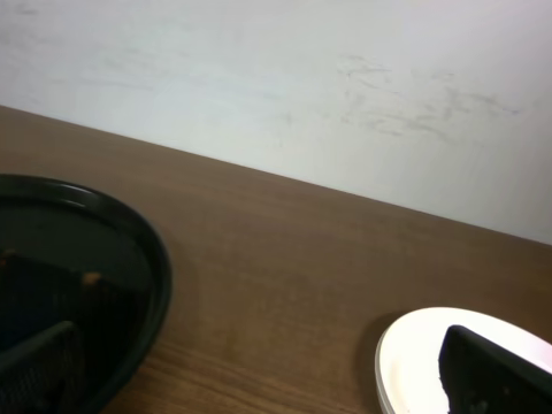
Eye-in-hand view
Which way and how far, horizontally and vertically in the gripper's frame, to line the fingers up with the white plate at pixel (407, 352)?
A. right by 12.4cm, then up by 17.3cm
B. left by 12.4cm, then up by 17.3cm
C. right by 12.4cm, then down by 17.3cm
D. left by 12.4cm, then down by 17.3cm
C. right by 12.4cm, then down by 17.3cm
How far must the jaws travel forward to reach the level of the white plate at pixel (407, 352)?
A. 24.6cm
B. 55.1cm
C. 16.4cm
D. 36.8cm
C. 16.4cm
